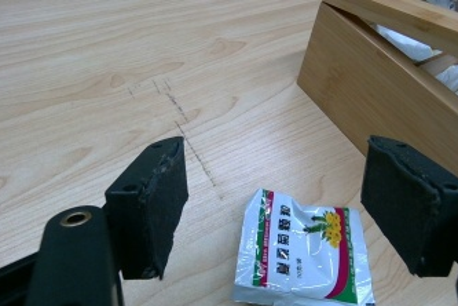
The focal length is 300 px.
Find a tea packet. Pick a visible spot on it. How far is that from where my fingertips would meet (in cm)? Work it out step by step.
Where the fingertips would meet: pixel (269, 152), depth ~ 10.8 cm
Tea packet: pixel (300, 251), depth ~ 17.0 cm
Forward = object depth - fingertip depth = 17.0 - 10.8 = 6.2 cm
Right of the fingertips ~ 2.1 cm
Down from the fingertips ~ 5.3 cm
Total distance = sqrt(forward**2 + right**2 + down**2) = sqrt(6.2**2 + 2.1**2 + 5.3**2) = 8.4 cm
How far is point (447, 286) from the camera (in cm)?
18.2
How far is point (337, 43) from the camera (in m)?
0.208
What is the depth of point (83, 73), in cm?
24.3
